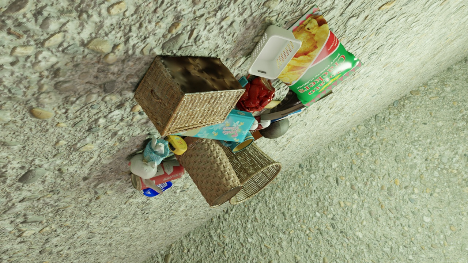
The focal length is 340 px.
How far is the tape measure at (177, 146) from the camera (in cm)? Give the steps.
Endpoints: (167, 135), (183, 153)
Real size ≈ 7.0 cm
Size in the image = √((183 − 167)² + (153 − 135)²) = 24 px
Depth = focal length × real size ÷ size in the image = 340 × 7.0 ÷ 24 = 99.2 cm
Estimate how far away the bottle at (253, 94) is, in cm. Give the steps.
Endpoints: (265, 78), (249, 112)
Real size ≈ 10.6 cm
Size in the image = √((265 − 249)² + (112 − 78)²) = 38 px
Depth = focal length × real size ÷ size in the image = 340 × 10.6 ÷ 38 = 94.8 cm
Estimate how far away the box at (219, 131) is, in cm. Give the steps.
Endpoints: (173, 133), (242, 141)
Real size ≈ 19.0 cm
Size in the image = √((242 − 173)² + (141 − 133)²) = 69 px
Depth = focal length × real size ÷ size in the image = 340 × 19.0 ÷ 69 = 93.6 cm
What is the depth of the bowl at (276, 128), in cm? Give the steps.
Endpoints: (259, 132), (289, 122)
Real size ≈ 11.9 cm
Size in the image = √((289 − 259)² + (132 − 122)²) = 32 px
Depth = focal length × real size ÷ size in the image = 340 × 11.9 ÷ 32 = 126.4 cm
